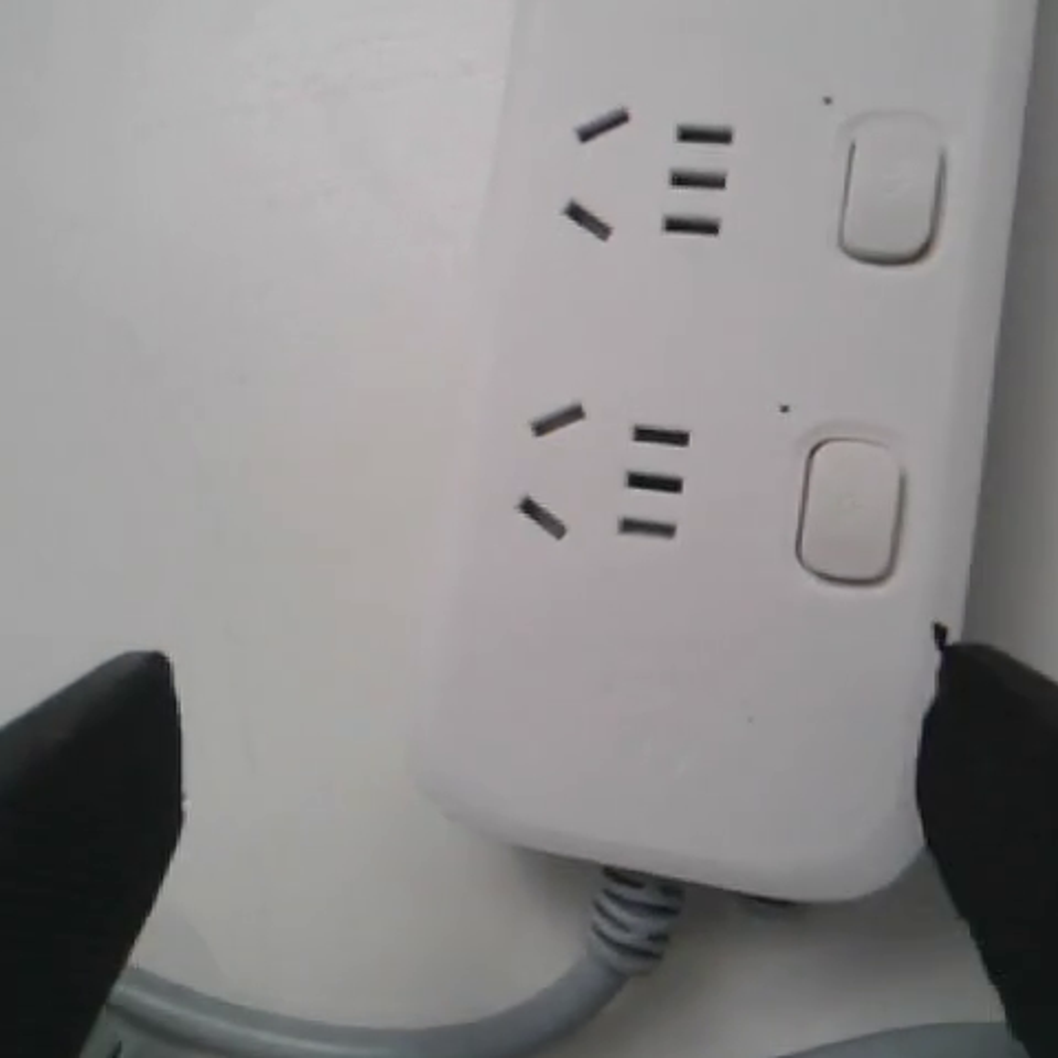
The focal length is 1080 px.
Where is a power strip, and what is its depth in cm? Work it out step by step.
Position in the image: (750, 219)
Opposite edges: (483, 395), (979, 458)
Size in pixels = √((979 - 483)² + (458 - 395)²) = 500 px
Physical size ≈ 6.4 cm
Depth = focal length · physical size / size in pixels = 1080 · 6.4 / 500 = 13.8 cm
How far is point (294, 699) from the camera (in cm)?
18.0
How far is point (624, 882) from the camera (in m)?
0.152
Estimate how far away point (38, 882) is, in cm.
9.2
